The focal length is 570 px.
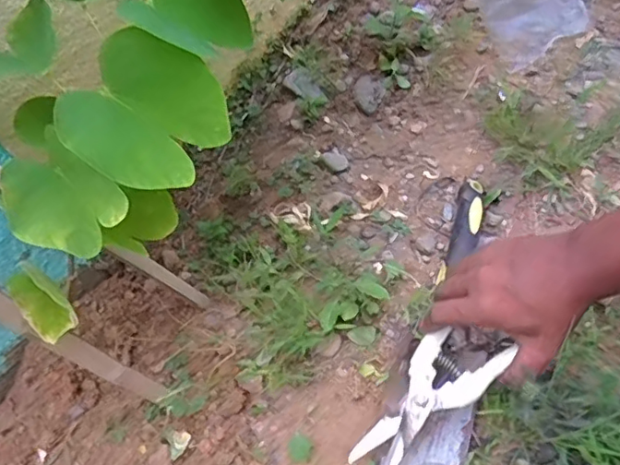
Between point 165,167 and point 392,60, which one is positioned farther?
point 392,60

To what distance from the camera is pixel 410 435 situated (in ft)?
1.376

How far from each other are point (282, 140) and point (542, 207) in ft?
0.892

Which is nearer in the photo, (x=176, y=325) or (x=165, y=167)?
(x=165, y=167)

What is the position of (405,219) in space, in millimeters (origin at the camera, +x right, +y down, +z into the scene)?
(94, -13, 557)

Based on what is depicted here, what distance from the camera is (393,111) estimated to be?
60.7 cm

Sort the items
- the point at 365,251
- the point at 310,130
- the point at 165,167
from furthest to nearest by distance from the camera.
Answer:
1. the point at 310,130
2. the point at 365,251
3. the point at 165,167

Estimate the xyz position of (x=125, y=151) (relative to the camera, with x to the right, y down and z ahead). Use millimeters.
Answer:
(-96, -42, 306)

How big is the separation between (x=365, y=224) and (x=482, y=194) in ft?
0.389

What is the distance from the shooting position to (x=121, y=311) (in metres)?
0.490

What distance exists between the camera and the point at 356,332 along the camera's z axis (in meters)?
0.508

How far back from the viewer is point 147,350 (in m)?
0.481

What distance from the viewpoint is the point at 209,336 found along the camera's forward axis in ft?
1.638

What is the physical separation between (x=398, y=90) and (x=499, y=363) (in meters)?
0.322

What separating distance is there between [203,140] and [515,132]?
1.226 ft

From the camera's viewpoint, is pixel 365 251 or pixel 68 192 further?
pixel 365 251

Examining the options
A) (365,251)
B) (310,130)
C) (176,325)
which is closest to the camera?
(176,325)

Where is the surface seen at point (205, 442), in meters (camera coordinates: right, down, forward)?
(-0.086, 0.172, 0.476)

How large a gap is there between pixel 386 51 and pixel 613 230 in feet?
1.136

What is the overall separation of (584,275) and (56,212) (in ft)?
1.046

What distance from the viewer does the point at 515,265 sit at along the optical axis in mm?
384

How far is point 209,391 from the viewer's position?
492 millimetres

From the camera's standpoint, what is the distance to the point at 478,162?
1.900 ft
